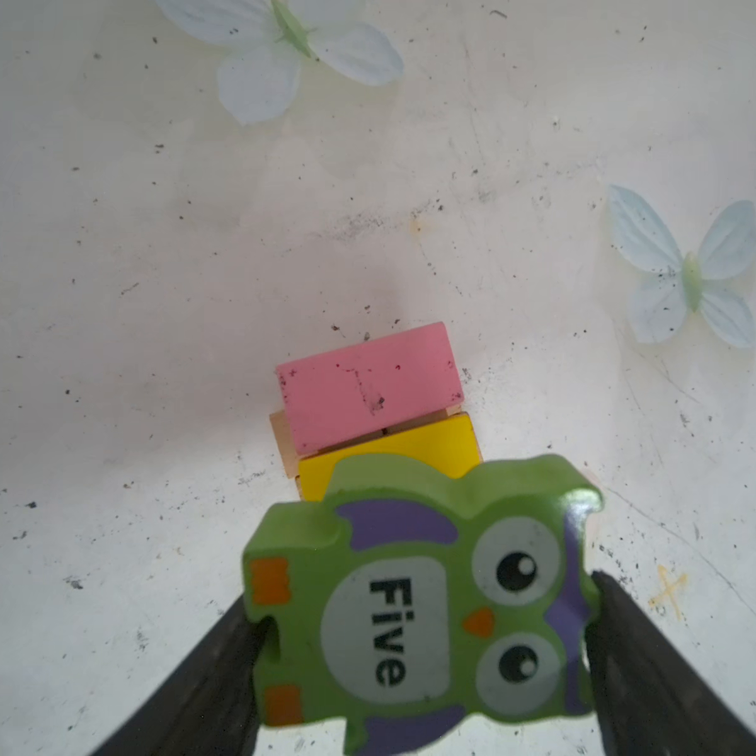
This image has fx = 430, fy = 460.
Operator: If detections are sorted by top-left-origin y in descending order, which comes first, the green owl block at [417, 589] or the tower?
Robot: the green owl block
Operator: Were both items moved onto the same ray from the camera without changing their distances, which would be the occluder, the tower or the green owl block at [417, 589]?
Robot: the green owl block
